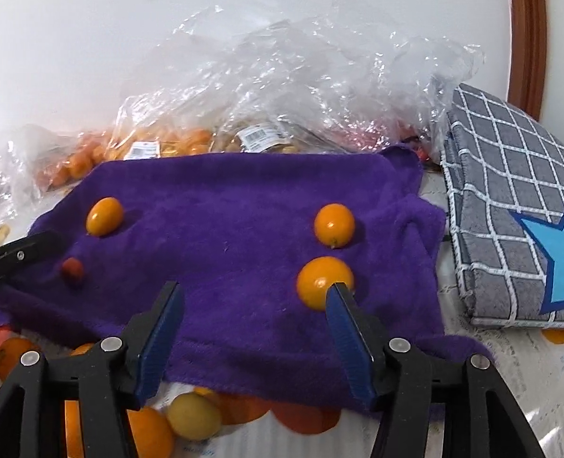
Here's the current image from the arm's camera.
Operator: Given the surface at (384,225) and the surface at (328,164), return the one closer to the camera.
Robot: The surface at (384,225)
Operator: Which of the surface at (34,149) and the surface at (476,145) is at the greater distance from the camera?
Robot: The surface at (34,149)
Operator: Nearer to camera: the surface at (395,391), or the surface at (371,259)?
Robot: The surface at (395,391)
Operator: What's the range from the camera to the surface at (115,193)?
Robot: 293 mm
